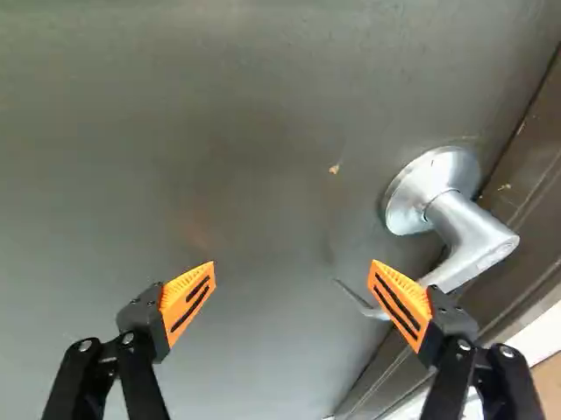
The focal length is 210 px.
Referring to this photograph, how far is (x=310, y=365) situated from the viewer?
1.321 ft

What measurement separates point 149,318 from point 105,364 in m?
0.026

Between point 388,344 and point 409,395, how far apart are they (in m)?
0.098

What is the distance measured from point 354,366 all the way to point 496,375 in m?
0.456

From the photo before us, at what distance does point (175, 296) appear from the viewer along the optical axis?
0.129m

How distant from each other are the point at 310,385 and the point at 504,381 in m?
0.503

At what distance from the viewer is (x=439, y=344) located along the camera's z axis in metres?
0.104

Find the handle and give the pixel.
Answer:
(469,240)

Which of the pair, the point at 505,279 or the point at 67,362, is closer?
the point at 67,362

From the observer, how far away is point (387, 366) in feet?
1.342

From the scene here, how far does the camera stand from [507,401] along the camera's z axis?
0.076 metres

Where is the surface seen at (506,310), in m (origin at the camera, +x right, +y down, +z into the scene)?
(0.215, 0.089, 0.199)

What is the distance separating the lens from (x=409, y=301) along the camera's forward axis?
0.126m

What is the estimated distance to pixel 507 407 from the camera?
2.95 inches

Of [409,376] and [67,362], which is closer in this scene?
[67,362]

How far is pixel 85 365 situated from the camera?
0.090m

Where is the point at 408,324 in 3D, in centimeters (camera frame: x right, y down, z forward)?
(7.3, 6.4, 12.7)
